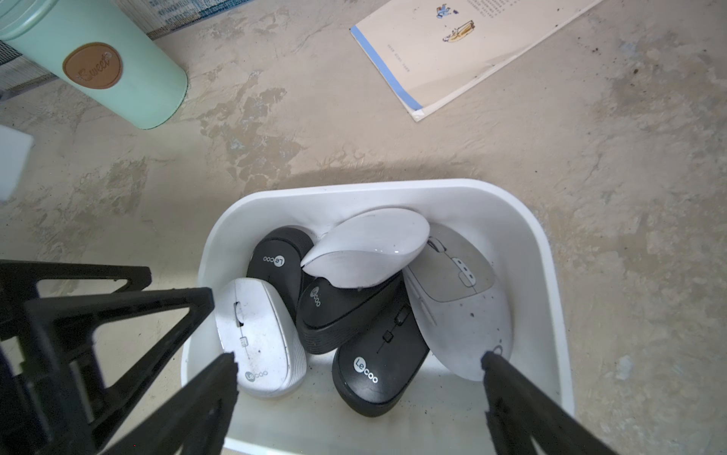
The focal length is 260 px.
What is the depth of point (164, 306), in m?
0.15
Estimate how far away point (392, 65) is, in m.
0.29
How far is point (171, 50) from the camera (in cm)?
41.9
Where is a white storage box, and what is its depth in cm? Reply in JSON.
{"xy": [437, 416], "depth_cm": 19.7}
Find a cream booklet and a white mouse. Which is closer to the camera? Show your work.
Cream booklet: at (435, 46), depth ≈ 28.7 cm
White mouse: at (458, 299), depth ≈ 17.0 cm
Depths: 17.0 < 28.7
Answer: white mouse
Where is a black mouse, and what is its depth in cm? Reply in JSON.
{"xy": [377, 362], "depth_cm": 18.8}
